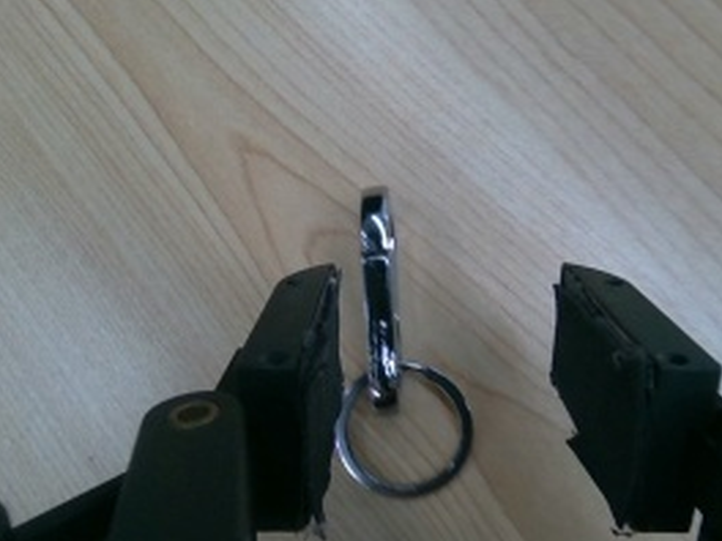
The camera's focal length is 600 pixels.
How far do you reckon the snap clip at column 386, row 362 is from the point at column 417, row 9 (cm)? 8.8 centimetres
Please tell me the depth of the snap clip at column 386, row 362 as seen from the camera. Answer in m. 0.133 metres
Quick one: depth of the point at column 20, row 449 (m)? 0.144 metres
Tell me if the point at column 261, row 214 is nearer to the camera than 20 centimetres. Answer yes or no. yes
